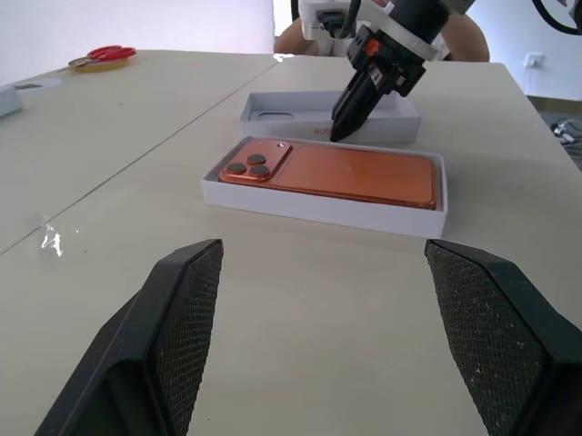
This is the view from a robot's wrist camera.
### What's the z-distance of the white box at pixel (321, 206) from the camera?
That's 9.8 in.

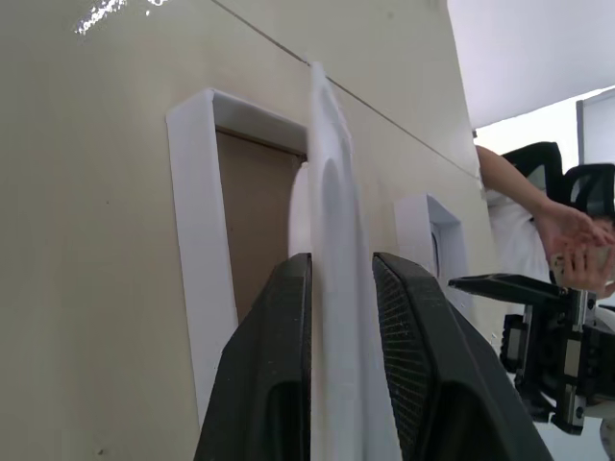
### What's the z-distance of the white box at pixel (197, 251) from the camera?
That's 4.7 in.

